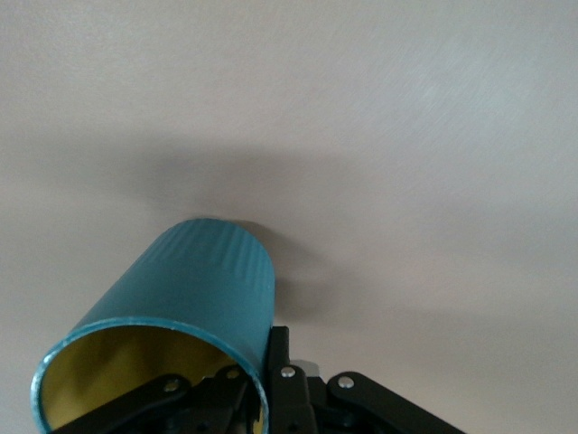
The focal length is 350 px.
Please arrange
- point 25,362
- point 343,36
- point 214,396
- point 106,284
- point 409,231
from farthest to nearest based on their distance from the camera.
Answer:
point 25,362
point 106,284
point 409,231
point 343,36
point 214,396

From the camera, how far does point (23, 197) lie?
21.1 centimetres

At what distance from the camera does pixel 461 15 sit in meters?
0.168

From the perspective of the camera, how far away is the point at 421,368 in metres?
0.216

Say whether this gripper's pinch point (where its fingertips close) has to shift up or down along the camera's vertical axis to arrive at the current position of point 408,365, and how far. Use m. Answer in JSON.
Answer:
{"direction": "down", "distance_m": 0.032}

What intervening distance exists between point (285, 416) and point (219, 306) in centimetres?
4.9

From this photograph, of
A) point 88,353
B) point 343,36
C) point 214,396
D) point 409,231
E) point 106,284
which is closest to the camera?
point 214,396

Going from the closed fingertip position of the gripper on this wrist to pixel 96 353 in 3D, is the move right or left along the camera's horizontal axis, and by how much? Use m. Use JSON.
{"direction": "left", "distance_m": 0.076}

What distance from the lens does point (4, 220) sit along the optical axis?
0.216 metres

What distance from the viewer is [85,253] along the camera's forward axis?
217mm

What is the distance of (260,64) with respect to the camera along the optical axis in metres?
0.181

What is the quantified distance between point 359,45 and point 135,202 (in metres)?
0.152

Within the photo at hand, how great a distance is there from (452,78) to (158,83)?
15.4 cm

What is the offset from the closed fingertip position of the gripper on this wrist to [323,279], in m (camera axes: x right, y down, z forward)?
(0.030, -0.023, 0.044)

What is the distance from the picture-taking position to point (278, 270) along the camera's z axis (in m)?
0.206

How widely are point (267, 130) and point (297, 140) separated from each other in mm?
17

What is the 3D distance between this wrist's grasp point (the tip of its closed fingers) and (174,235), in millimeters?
70

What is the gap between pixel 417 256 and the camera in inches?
7.84

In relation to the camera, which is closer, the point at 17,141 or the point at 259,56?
the point at 259,56

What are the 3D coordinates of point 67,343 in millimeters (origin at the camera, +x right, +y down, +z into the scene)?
(-73, 40, 112)

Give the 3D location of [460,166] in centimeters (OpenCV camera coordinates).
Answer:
(9.0, -2.7, 18.5)

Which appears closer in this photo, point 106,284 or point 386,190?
point 386,190

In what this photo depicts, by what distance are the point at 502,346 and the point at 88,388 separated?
0.728ft

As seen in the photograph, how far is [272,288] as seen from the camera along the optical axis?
0.598 feet

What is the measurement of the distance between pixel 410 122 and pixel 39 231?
0.230 meters

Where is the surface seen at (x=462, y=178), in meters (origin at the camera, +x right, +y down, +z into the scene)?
(0.092, -0.021, 0.187)

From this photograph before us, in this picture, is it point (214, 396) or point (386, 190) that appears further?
point (386, 190)
